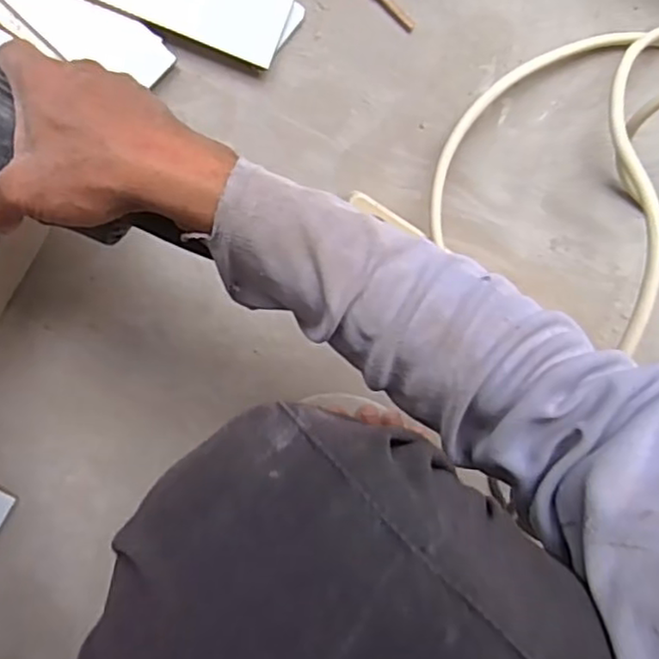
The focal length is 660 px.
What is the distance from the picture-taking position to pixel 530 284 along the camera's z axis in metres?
0.526

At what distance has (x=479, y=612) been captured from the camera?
0.532 feet

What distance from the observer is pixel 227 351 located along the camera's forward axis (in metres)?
0.531

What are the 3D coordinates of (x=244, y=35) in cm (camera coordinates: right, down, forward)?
(-6.2, -21.6, 46.1)

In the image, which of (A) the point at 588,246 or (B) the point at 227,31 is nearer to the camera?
(B) the point at 227,31

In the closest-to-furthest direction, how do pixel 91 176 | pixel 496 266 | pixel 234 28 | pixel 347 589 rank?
pixel 347 589 < pixel 91 176 < pixel 234 28 < pixel 496 266

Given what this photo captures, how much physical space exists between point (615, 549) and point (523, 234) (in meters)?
0.316

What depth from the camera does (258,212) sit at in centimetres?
28.6

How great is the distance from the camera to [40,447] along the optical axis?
1.747 ft

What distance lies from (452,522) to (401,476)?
0.061ft

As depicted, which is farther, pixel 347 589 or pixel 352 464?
pixel 352 464

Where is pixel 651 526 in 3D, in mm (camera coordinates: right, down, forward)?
(107, 64, 236)

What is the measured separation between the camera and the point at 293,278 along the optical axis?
0.297 metres

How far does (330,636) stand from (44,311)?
1.422ft

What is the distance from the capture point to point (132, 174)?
28.3cm

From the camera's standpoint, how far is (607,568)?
9.49 inches

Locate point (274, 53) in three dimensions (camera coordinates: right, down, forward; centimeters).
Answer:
(-4.0, -20.4, 46.5)

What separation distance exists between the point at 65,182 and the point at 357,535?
20.9 cm

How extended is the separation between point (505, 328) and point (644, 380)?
0.057 meters

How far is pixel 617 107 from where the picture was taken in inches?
16.69

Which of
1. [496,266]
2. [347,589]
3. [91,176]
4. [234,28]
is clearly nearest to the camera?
[347,589]

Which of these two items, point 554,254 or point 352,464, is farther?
point 554,254

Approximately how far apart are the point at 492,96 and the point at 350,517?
15.27 inches
